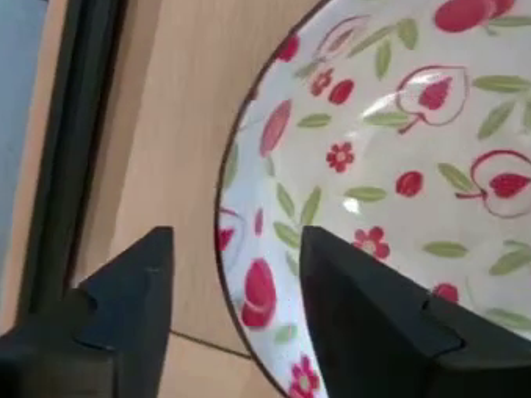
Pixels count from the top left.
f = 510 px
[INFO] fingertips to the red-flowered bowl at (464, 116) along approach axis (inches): 1.8
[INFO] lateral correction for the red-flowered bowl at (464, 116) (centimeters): right 6.9
